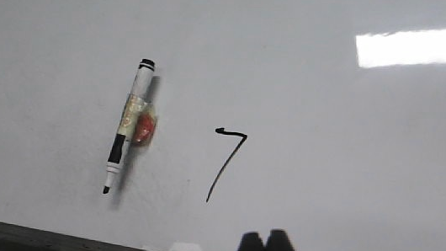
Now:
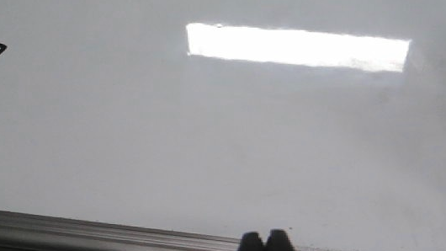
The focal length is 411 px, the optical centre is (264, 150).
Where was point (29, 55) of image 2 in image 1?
[263, 142]
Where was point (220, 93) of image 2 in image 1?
[432, 167]
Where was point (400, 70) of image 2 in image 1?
out of view
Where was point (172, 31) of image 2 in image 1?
[380, 110]
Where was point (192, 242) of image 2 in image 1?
out of view
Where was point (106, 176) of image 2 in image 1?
[332, 246]
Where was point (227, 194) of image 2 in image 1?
out of view
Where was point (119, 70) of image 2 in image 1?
[334, 150]
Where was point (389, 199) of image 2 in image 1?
out of view
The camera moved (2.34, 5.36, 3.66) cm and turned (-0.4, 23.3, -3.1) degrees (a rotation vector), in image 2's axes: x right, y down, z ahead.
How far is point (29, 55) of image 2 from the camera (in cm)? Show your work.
Match in image 1: (263, 142)
Lens distortion: small
Without the rotation = (263, 142) rotated by (0.4, -23.3, 3.1) degrees = (86, 133)
Parallax in y = 133 - 55 = 78 px
Pixels from centre = 133 - 150 = -17 px
Depth = (focal length × move down - pixels from centre × move ahead) / parallax = (411 × 5.36 - (-17) × 3.66) / 78 = (2202.96 - (-62.22)) / 78 = 2265.18 / 78 = 29.0 cm
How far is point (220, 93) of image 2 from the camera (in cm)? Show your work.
Match in image 1: (432, 167)
Lens distortion: small
Without the rotation = (432, 167) rotated by (0.4, -23.3, 3.1) degrees = (255, 167)
Parallax in y = 167 - 93 = 74 px
Pixels from centre = 167 - 150 = 17 px
Depth = (focal length × move down - pixels from centre × move ahead) / parallax = (411 × 5.36 - 17 × 3.66) / 74 = (2202.96 - 62.22) / 74 = 2140.74 / 74 = 28.9 cm
